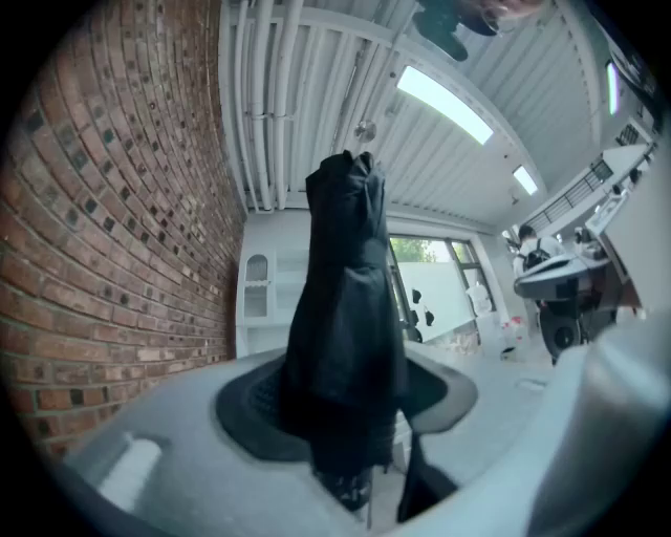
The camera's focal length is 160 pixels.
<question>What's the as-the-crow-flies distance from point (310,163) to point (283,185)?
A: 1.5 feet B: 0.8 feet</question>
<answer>A</answer>
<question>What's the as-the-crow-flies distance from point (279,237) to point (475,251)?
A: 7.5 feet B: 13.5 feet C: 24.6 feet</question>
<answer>B</answer>
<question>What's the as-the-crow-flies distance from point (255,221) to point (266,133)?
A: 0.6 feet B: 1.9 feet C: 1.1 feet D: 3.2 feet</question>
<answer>D</answer>
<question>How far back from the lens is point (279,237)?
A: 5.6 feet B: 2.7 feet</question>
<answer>A</answer>
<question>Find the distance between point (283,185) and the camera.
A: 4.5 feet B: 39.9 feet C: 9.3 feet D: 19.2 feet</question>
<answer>A</answer>
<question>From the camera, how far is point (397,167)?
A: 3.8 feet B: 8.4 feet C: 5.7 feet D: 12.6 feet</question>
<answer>C</answer>
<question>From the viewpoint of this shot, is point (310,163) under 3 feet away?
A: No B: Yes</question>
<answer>A</answer>
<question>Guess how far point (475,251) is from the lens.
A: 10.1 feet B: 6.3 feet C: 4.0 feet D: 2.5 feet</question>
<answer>A</answer>
